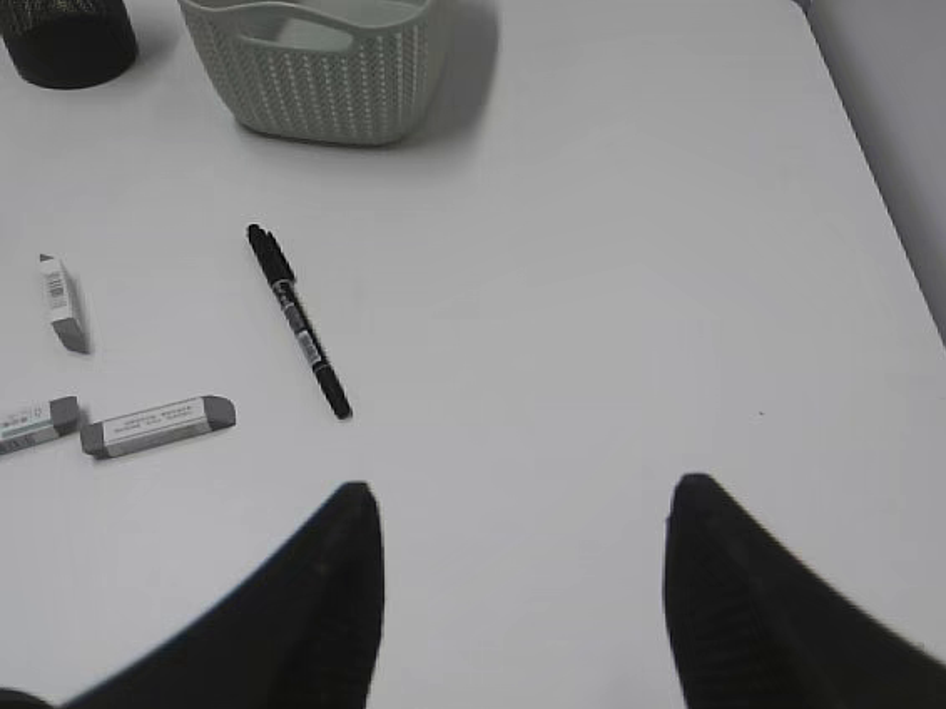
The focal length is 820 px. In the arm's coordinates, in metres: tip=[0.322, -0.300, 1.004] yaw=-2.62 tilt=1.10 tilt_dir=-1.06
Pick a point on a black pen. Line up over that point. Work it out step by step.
Black pen: pixel (300, 318)
Spot straight below the gripper: below the picture
Gap right in the picture ~ -0.105 m
Gap up in the picture ~ 0.229 m
Picture right, in the arm's axes = (cos(yaw), sin(yaw)) = (cos(-2.62), sin(-2.62)) = (-0.867, -0.498)
Picture up, in the arm's axes = (-sin(yaw), cos(yaw)) = (0.498, -0.867)
Move = gap right * picture right + gap up * picture up = -0.105 * (-0.867, -0.498) + 0.229 * (0.498, -0.867) = (0.205, -0.146) m
Goal = tip + move = (0.322, -0.300) + (0.205, -0.146) = (0.527, -0.446) m
Distance to move = sqrt(0.205**2 + (-0.146)**2) = 0.252 m
Lined up already (within 0.02 m)? 0.252 >= 0.02, so no
